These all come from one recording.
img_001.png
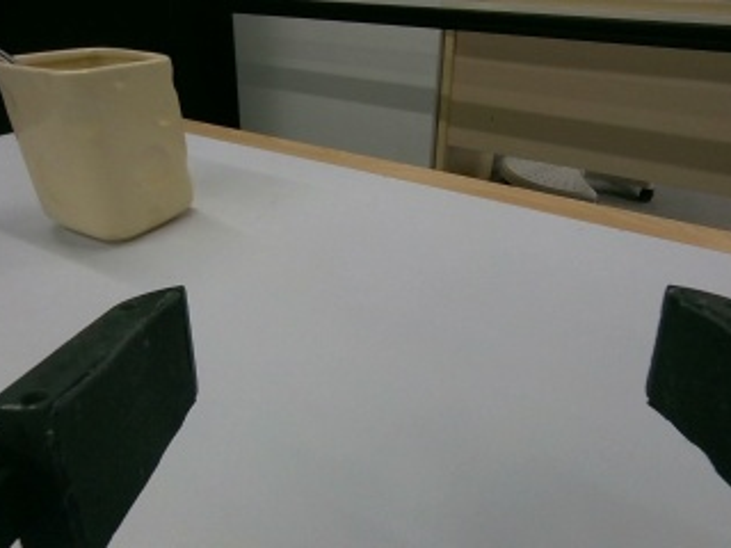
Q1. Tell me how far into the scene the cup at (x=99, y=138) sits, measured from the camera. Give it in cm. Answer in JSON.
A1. {"estimate_cm": 29.4}

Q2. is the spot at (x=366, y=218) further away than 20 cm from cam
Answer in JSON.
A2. {"estimate": true}

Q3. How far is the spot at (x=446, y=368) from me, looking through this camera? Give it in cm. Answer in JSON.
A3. {"estimate_cm": 23.4}

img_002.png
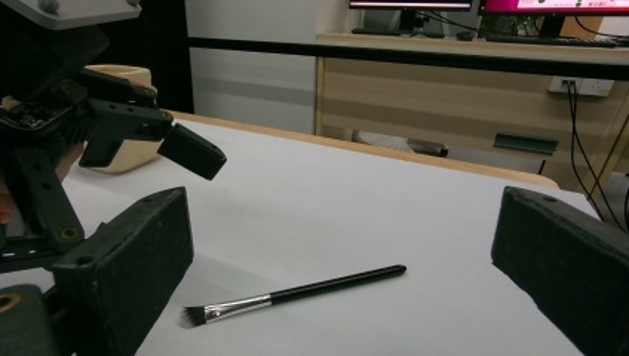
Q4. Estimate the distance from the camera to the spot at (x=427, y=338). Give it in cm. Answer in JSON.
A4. {"estimate_cm": 18.8}

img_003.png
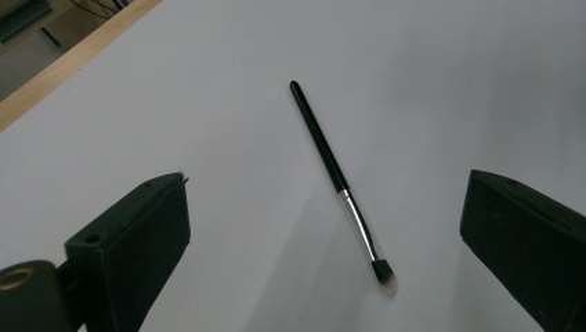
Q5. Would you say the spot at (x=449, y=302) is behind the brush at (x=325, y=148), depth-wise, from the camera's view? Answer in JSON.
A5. {"estimate": false}

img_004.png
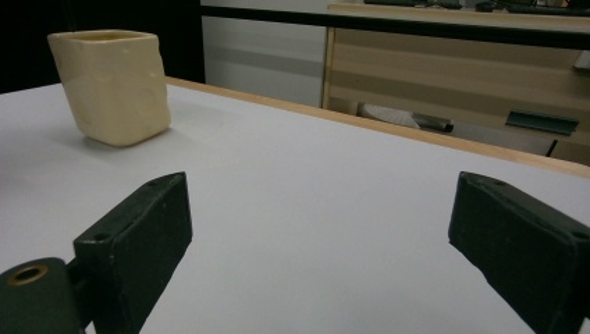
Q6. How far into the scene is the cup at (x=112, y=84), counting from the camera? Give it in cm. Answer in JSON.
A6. {"estimate_cm": 29.0}

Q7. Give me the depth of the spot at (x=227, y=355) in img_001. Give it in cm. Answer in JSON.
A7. {"estimate_cm": 24.0}

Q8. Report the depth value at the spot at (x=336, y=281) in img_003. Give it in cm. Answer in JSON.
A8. {"estimate_cm": 14.0}

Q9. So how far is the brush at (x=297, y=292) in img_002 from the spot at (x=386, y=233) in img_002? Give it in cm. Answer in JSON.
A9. {"estimate_cm": 10.7}

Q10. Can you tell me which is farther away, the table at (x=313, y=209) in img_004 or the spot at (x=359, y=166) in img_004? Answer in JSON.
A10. {"estimate": "spot at (x=359, y=166) in img_004"}

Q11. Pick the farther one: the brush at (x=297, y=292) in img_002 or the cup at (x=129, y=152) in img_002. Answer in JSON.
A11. {"estimate": "cup"}

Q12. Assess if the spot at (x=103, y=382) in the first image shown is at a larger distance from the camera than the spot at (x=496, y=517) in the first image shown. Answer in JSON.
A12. {"estimate": false}

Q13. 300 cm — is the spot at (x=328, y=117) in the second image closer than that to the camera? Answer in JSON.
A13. {"estimate": true}

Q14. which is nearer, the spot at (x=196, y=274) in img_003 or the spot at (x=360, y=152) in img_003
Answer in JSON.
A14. {"estimate": "spot at (x=196, y=274) in img_003"}

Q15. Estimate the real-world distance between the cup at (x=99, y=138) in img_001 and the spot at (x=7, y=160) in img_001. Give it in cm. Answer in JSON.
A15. {"estimate_cm": 25.6}

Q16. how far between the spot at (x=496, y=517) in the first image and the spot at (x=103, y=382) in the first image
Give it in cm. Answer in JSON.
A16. {"estimate_cm": 14.8}

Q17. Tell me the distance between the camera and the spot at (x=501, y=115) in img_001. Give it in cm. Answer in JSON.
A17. {"estimate_cm": 137.7}

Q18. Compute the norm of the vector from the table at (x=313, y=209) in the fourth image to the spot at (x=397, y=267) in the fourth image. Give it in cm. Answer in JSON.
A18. {"estimate_cm": 7.9}

